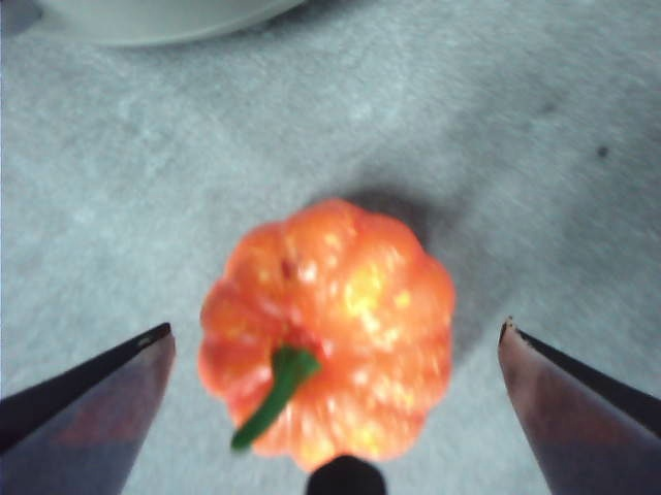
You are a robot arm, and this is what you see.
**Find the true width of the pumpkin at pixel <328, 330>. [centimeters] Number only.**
7.4

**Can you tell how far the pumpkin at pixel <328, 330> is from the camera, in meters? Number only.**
0.132

